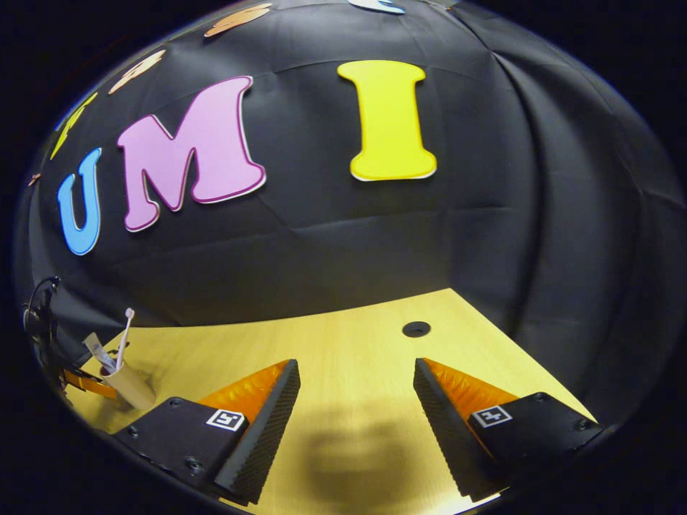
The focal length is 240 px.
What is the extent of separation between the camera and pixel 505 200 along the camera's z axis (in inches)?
15.47

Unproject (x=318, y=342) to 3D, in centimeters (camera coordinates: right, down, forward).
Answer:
(-4.6, 17.2, 38.3)

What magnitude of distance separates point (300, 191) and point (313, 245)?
11.8 cm

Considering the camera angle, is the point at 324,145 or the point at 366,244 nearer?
the point at 324,145

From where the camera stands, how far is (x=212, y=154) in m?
0.338

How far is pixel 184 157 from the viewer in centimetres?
32.5

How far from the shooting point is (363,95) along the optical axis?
322mm

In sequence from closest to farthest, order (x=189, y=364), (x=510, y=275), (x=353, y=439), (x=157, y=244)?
1. (x=353, y=439)
2. (x=189, y=364)
3. (x=157, y=244)
4. (x=510, y=275)

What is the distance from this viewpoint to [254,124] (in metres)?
0.330

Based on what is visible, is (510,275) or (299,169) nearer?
(299,169)

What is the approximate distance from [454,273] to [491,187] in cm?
23.6

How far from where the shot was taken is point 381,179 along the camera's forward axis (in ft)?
1.284

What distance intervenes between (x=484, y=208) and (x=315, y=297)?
42.1 cm

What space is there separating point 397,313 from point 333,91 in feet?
1.657

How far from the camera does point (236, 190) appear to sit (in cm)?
37.4

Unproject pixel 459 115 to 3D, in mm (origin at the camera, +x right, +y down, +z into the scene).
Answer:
(231, -328, 336)

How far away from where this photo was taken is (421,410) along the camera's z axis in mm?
202

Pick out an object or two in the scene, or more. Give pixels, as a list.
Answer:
- toothbrush (124,336)
- cup (129,383)
